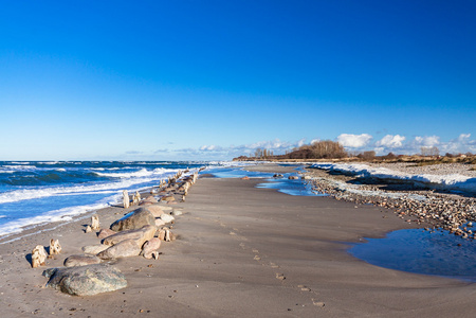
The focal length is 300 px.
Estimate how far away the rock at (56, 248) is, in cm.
665.2
